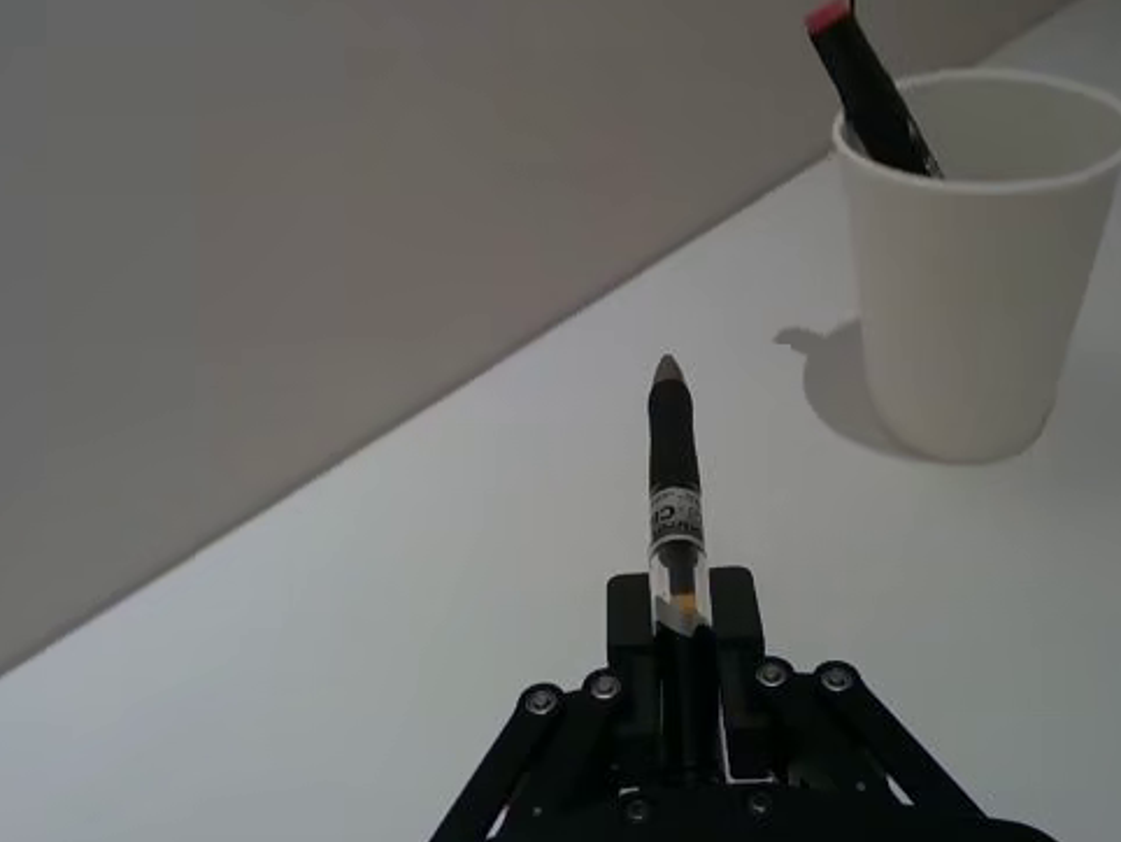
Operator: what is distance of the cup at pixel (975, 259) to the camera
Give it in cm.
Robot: 26.3 centimetres
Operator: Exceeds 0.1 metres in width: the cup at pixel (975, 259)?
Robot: No
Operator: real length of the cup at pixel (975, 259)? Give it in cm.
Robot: 13.1 centimetres
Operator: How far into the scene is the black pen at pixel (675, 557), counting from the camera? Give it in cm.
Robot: 17.5 centimetres
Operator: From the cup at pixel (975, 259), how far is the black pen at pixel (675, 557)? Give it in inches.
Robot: 5.5 inches
